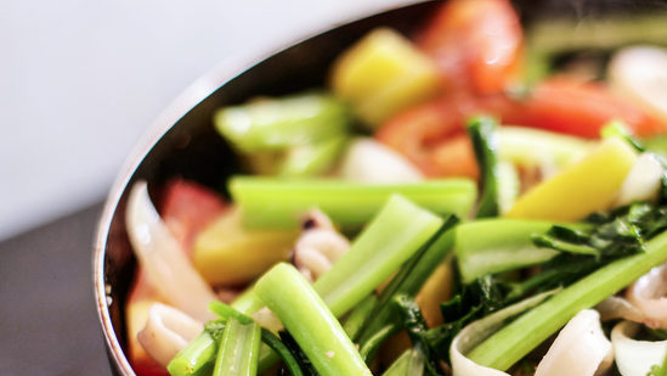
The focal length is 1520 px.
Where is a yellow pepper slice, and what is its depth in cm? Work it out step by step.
Position in the image: (578, 185)
Edges: (509, 217), (637, 153)
Span in the image = sqrt((637 - 509)**2 + (217 - 153)**2) = 143 px
Real span ~ 3.7 cm
Depth = focal length * real span / span in the image = 1520 * 3.7 / 143 = 39.3 cm
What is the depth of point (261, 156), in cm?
46.0
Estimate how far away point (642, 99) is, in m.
0.488
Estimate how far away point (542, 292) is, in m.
0.381
